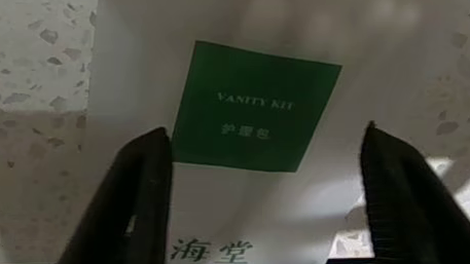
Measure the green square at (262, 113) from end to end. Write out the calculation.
True size ≈ 3.1 cm
Opposite edges: (181, 100), (317, 123)
Size in the image = √((317 - 181)² + (123 - 100)²) = 138 px
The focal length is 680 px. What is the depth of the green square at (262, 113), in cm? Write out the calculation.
Distance from the camera = focal length × true size / size in the image = 680 × 3.1 / 138 = 15.3 cm
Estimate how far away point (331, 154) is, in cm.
15.7
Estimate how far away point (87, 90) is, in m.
0.14
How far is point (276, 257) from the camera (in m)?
0.18
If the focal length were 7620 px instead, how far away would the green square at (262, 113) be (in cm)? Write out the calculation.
Distance from the camera = focal length × true size / size in the image = 7620 × 3.1 / 138 = 171.2 cm
